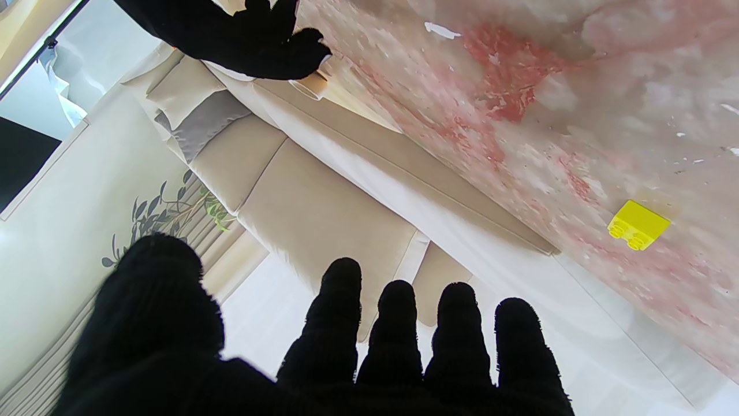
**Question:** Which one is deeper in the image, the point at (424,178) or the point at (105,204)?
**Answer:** point at (105,204)

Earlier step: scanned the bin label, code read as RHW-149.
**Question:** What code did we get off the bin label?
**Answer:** The bin label code was RHW-149.

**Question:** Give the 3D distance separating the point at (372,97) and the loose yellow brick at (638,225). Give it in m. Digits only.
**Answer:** 0.425

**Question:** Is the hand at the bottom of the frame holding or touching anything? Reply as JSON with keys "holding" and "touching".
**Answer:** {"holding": null, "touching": null}

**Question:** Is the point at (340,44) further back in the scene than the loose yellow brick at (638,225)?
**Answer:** yes

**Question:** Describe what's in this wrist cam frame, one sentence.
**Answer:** A tilted view past black robot fingers shows a pink and white marbled surface with a yellow toy brick on it, and a beige sofa with pillows in the background.

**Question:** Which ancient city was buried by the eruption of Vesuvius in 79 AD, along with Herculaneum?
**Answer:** Pompeii was buried by that eruption.

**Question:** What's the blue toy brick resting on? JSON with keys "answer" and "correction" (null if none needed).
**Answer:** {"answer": "a pink and white marbled surface", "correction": "the toy brick is yellow, not blue"}

